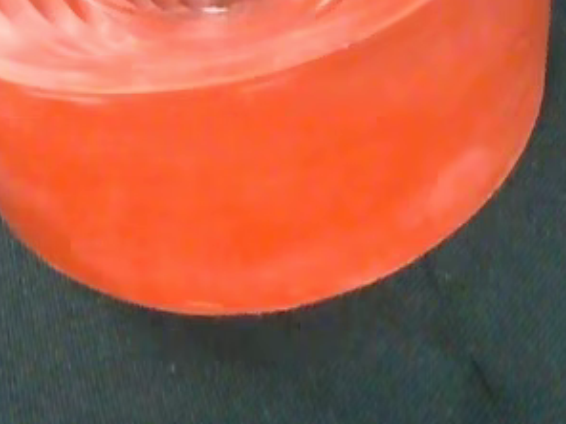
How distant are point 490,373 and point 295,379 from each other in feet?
0.085

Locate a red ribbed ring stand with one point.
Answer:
(217, 169)

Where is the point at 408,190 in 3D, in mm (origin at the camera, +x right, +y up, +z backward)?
(16, 3, -153)

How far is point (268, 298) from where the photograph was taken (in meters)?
0.161

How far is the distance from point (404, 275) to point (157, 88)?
5.3cm

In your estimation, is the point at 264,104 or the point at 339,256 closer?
the point at 264,104

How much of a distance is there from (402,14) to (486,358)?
0.051m

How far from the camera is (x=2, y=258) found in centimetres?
17.6

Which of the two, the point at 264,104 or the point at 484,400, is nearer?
the point at 264,104

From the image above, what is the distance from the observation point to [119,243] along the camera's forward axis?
15.4cm

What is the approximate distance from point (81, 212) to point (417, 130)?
44mm

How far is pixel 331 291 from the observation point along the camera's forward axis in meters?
0.162

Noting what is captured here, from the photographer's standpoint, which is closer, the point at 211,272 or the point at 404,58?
the point at 404,58

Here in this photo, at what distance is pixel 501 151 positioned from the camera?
16.5cm

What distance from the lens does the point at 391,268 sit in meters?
0.164

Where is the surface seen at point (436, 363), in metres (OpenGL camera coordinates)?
(0.021, -0.020, -0.156)

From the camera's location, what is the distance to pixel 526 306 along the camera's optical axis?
15.9 cm

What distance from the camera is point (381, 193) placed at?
0.150 meters
